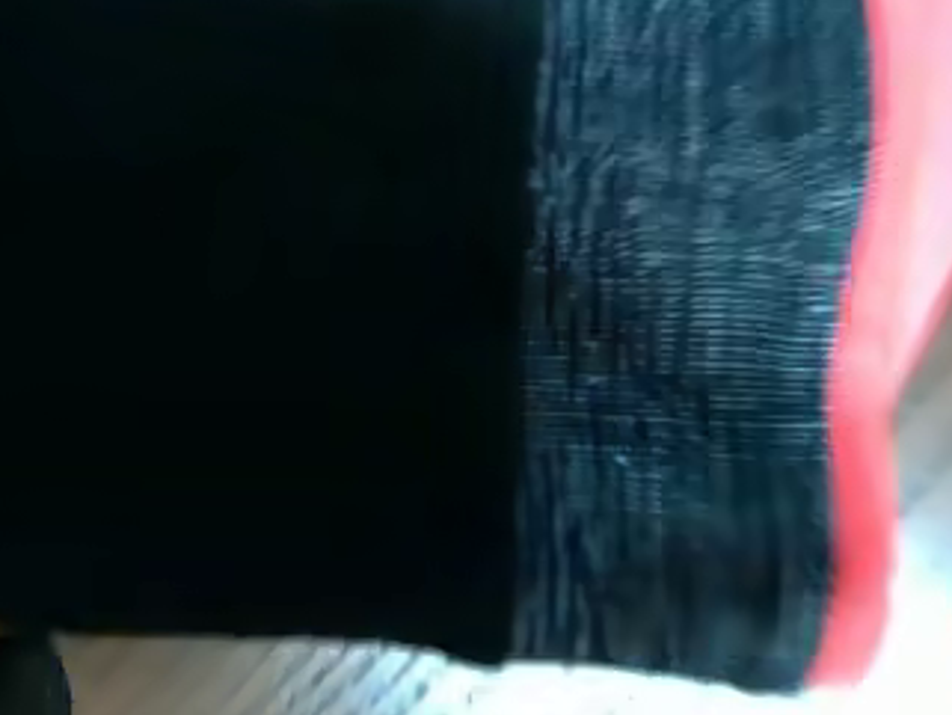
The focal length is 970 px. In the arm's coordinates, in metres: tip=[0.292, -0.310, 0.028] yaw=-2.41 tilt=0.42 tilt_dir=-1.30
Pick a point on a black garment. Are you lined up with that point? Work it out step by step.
Black garment: at (134, 277)
Where the gripper would land: (476, 580)
Error right in the picture: about -0.041 m
Error up in the picture: about 0.038 m
Picture right, in the arm's axes = (cos(yaw), sin(yaw)) = (cos(-2.41), sin(-2.41)) = (-0.744, -0.668)
Picture up, in the arm's axes = (-sin(yaw), cos(yaw)) = (0.668, -0.744)
Move = error right * picture right + error up * picture up = -0.041 * (-0.744, -0.668) + 0.038 * (0.668, -0.744) = (0.056, -0.001) m
Goal = tip + move = (0.292, -0.310) + (0.056, -0.001) = (0.348, -0.311) m
Distance to move = sqrt(0.056^2 + (-0.001)^2) = 0.056 m
Lined up (within 0.02 m)? 0.056 >= 0.02, so no
